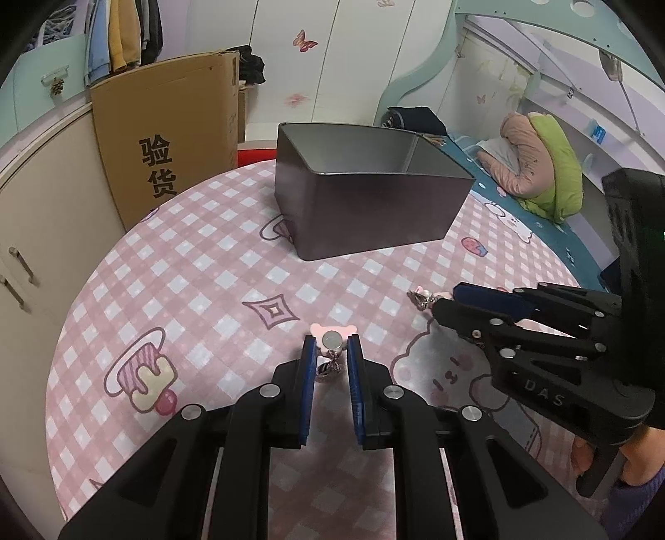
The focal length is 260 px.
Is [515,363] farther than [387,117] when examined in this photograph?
No

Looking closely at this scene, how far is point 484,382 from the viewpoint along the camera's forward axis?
141 millimetres

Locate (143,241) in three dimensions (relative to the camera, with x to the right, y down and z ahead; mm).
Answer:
(-155, -30, 165)

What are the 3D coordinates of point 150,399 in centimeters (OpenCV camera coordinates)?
(-9.8, 6.5, 10.0)

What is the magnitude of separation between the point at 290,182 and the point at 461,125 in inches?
73.84

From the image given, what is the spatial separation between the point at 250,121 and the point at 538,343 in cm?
154.0

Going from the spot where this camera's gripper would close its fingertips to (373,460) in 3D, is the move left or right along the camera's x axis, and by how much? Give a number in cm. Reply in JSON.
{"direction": "right", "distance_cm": 2.0}

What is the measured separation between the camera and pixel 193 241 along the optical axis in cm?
17.4

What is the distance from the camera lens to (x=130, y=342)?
11.6cm

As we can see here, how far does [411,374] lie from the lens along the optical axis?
0.139m

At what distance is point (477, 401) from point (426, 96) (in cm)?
172.2

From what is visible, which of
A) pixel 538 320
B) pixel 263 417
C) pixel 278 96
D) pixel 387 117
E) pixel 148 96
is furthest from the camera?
pixel 387 117

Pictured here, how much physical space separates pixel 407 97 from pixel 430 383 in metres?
1.649

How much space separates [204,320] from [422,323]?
0.138 m

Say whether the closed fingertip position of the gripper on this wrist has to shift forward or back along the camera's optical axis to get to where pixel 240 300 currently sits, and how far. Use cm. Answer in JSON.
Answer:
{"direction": "forward", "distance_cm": 2.0}

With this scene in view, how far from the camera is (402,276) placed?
0.187 metres

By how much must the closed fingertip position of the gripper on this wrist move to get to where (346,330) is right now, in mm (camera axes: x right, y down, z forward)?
(7, -7, 6)

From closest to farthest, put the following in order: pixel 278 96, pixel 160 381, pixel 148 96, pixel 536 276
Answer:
1. pixel 160 381
2. pixel 536 276
3. pixel 148 96
4. pixel 278 96

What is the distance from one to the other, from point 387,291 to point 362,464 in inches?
4.44

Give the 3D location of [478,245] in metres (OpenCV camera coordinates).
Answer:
(0.150, -0.035, 0.236)

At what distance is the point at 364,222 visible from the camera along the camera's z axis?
171 millimetres

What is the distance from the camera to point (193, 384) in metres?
0.113

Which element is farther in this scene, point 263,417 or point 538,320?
point 538,320

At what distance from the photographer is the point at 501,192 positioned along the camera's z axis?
3.705ft

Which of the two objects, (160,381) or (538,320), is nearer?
(160,381)

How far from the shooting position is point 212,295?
15.0 cm

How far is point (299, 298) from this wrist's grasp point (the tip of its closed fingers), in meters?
0.043
